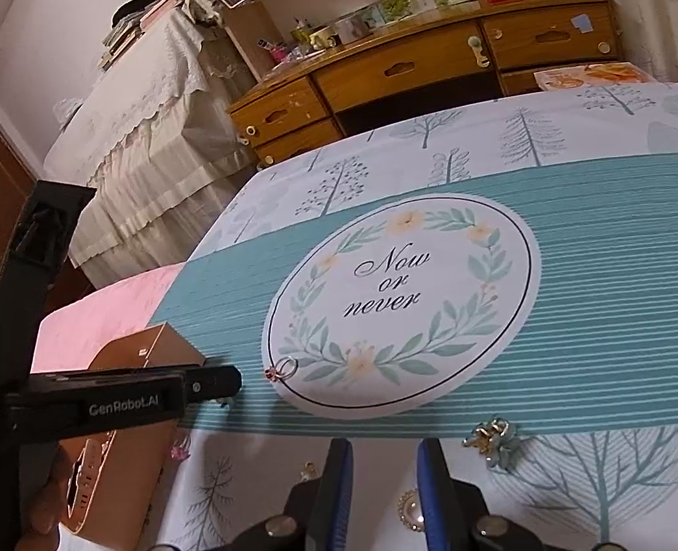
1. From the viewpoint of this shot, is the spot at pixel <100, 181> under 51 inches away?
no
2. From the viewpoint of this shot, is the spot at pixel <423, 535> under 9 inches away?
yes
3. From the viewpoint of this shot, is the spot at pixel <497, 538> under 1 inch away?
no
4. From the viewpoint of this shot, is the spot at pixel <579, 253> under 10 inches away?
yes
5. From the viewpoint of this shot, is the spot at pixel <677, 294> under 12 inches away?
yes
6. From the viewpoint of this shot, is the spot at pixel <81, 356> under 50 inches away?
yes
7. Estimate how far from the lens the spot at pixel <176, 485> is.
roughly 9.0 inches
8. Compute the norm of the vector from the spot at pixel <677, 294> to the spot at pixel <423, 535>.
roughly 7.0 inches
